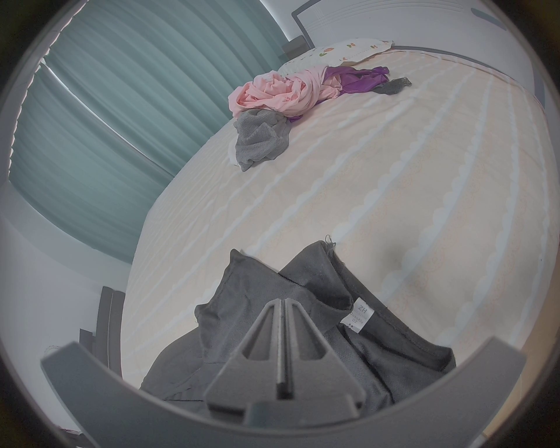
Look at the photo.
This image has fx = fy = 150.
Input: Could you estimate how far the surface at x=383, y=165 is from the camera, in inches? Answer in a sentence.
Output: From the viewpoint of this photo, the surface at x=383, y=165 is 6.7 in away.
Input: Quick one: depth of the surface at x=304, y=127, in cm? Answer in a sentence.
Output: Relative to the camera, the surface at x=304, y=127 sits at a depth of 31.6 cm.
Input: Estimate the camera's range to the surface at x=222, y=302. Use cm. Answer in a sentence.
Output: From the viewpoint of this photo, the surface at x=222, y=302 is 20.1 cm away.
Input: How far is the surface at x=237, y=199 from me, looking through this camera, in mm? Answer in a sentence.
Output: From the viewpoint of this photo, the surface at x=237, y=199 is 309 mm away.
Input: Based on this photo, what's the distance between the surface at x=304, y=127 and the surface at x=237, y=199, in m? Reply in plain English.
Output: Straight-line distance, the surface at x=304, y=127 to the surface at x=237, y=199: 0.229 m.
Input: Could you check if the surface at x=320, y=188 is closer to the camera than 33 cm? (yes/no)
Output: yes
